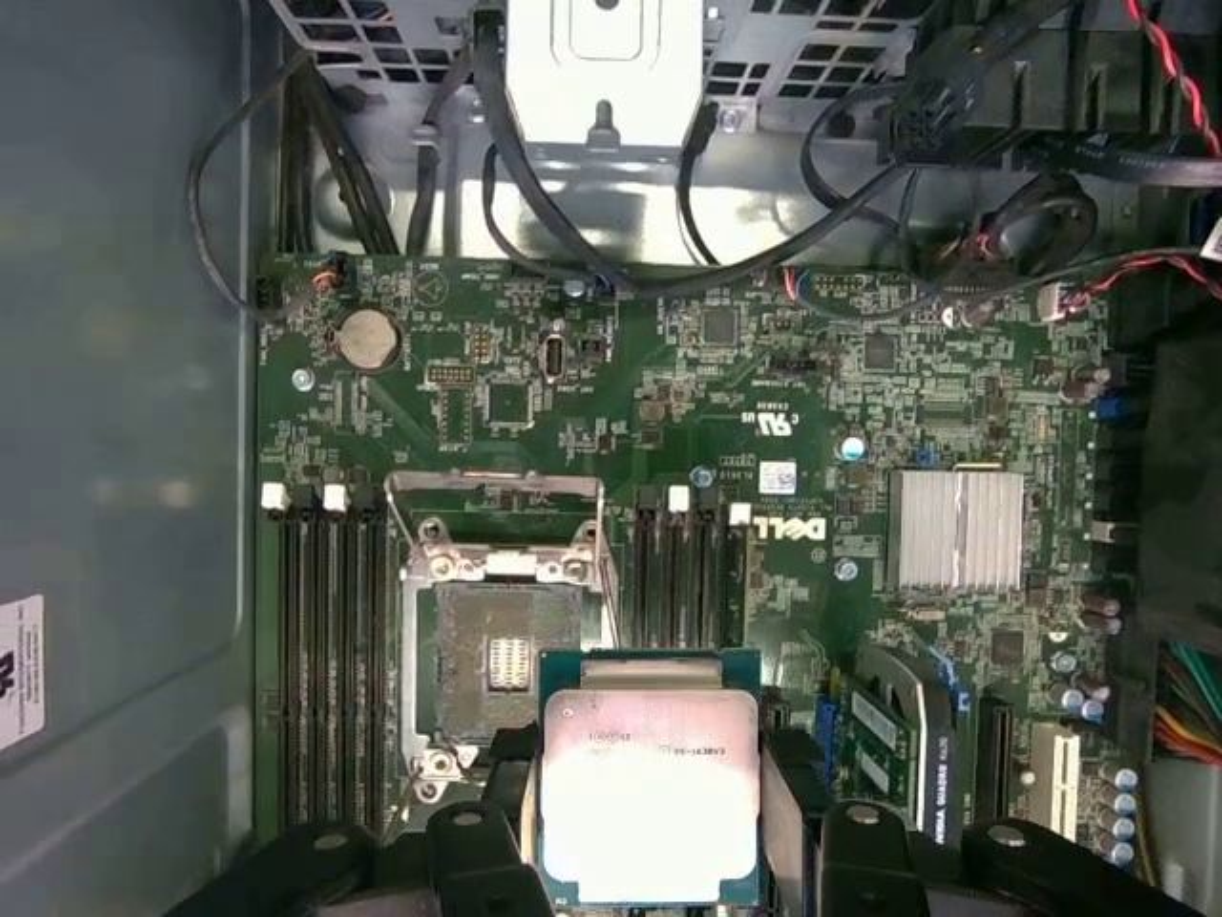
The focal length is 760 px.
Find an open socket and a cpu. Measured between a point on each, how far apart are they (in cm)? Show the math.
Open socket: at (501, 640), depth ≈ 27.0 cm
Cpu: at (648, 793), depth ≈ 14.5 cm
Gap in the image plane ≈ 4.6 cm
Depth gap = 27.0 − 14.5 = 12.5 cm
Distance = √(gap in the image plane² + depth gap²) = √(4.6² + 12.5²) = 13.3 cm
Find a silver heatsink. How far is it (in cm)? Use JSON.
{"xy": [953, 524], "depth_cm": 26.6}
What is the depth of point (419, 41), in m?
0.241
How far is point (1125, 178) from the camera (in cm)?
19.2
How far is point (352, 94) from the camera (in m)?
0.276
